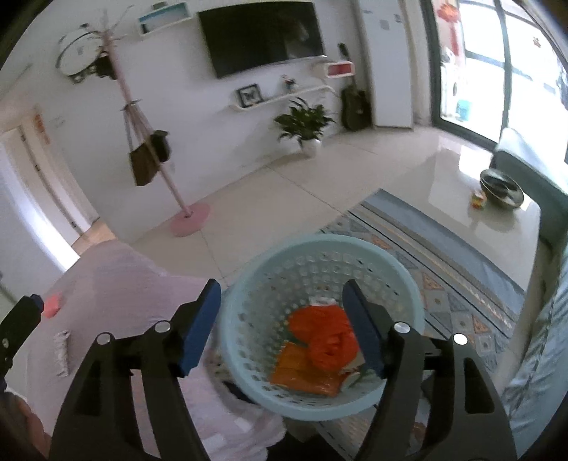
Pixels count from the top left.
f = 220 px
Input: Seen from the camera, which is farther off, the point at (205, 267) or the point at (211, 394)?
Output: The point at (205, 267)
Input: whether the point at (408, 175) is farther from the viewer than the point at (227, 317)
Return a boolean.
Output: True
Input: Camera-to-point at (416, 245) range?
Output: 569 millimeters
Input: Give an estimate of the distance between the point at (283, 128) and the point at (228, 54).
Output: 809 millimeters
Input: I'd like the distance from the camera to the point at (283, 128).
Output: 1730 millimeters
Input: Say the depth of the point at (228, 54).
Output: 1199 millimeters
